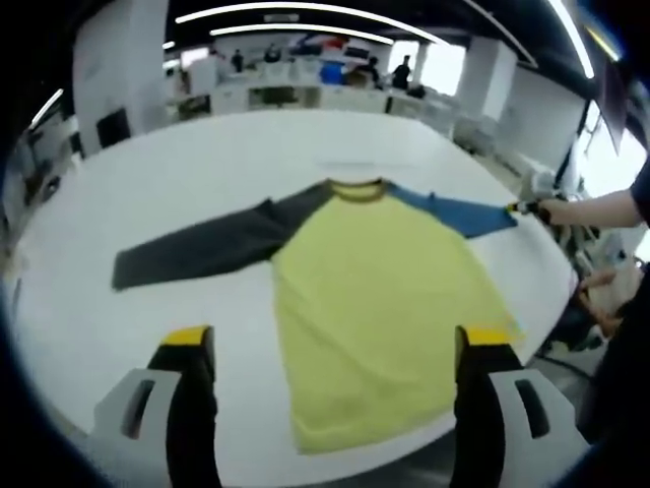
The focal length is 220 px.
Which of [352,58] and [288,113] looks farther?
[352,58]

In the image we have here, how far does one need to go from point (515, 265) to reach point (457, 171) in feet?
1.348

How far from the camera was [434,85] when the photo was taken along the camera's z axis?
3810 millimetres

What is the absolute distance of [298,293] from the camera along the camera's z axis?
26.4 centimetres

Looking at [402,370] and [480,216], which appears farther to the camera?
[480,216]

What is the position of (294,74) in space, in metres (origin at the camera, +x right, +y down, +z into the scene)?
(-0.428, -1.756, 1.827)

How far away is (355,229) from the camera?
35.9cm

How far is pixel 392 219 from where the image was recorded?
1.285ft

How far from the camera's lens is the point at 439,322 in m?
0.255

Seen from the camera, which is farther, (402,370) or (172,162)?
(172,162)

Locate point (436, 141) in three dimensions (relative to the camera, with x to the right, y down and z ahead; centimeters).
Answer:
(47.0, -43.8, 84.3)

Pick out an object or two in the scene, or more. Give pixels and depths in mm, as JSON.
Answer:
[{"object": "white tabletop", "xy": [203, 163], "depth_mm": 475}, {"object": "garment", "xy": [381, 305], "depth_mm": 267}, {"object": "dark grey sleeve", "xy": [193, 249], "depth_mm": 286}]

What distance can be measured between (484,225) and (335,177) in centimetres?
38.3

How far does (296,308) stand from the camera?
25.0 centimetres

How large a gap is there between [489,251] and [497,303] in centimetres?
13.2

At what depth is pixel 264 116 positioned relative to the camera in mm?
791

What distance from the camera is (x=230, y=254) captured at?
290 millimetres

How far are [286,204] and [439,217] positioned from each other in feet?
1.022
